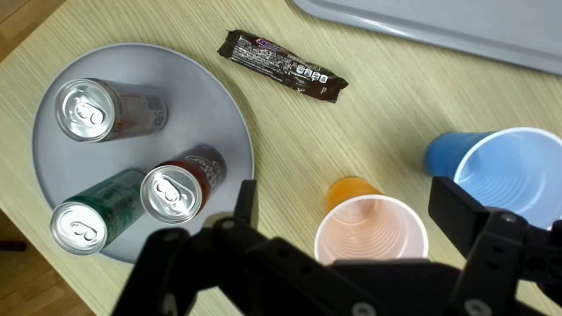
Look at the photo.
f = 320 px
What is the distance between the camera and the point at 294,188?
Around 38.0 cm.
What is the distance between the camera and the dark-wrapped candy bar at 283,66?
Around 32.8 cm.
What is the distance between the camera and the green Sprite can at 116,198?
Around 31.2 cm.
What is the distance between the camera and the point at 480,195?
Around 33.2 cm.
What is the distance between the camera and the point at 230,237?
Around 10.9 cm.
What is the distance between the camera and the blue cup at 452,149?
Around 29.4 cm.
